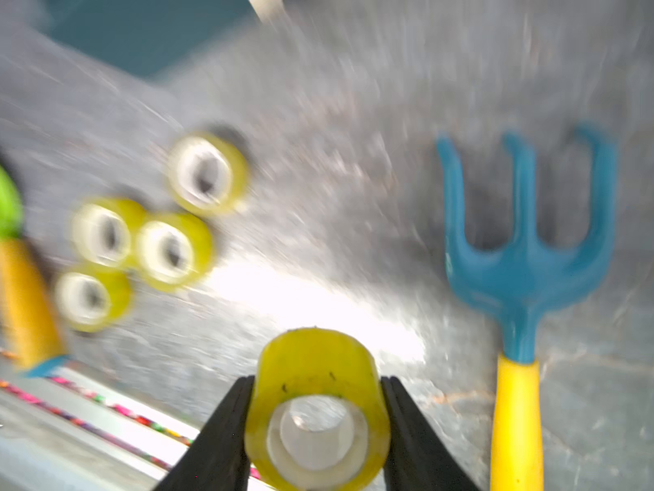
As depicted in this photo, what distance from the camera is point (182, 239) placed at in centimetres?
18.0

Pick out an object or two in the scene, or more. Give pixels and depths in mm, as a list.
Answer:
- blue rake (527, 264): 140 mm
- yellow-green held roll (314, 360): 77 mm

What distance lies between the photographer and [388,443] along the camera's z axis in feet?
0.26

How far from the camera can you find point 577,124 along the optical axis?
14.9 cm

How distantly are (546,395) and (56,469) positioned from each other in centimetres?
39.0

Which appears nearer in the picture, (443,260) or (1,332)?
(443,260)

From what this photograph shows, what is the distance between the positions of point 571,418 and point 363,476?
161 mm

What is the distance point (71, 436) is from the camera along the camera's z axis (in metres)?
0.23

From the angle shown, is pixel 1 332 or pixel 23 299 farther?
pixel 1 332

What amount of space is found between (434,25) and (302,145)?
0.305ft

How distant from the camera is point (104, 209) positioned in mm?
177

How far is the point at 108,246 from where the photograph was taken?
0.621 ft

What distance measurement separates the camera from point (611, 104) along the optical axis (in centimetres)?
14.6

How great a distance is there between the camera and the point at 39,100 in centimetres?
18.9

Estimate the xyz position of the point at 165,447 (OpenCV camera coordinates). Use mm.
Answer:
(-132, 153, 221)

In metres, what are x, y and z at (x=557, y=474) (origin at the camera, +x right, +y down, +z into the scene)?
(0.137, 0.127, 0.175)

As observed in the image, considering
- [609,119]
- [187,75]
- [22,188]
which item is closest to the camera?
[609,119]

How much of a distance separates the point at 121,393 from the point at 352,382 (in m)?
0.24
